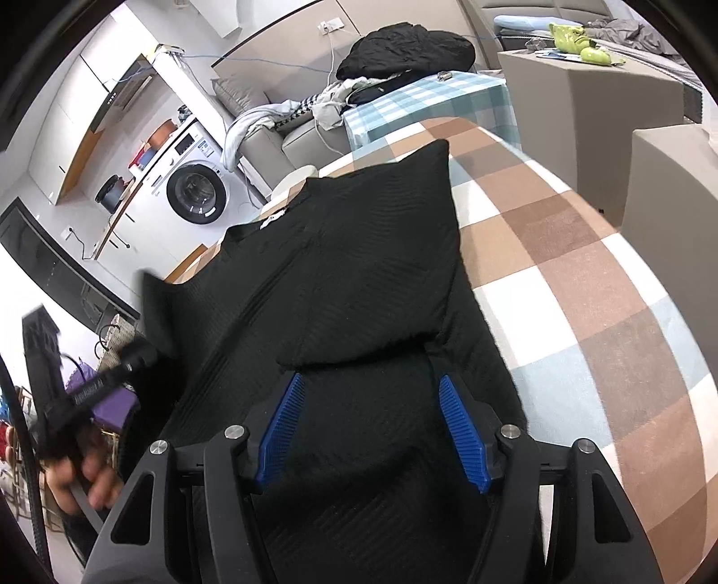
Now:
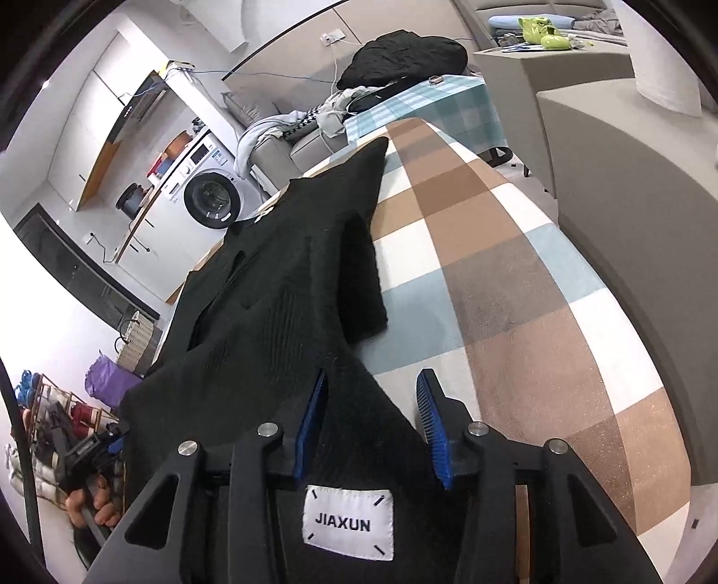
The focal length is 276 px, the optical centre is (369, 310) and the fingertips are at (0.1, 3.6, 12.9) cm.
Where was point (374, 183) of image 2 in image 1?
[448, 198]
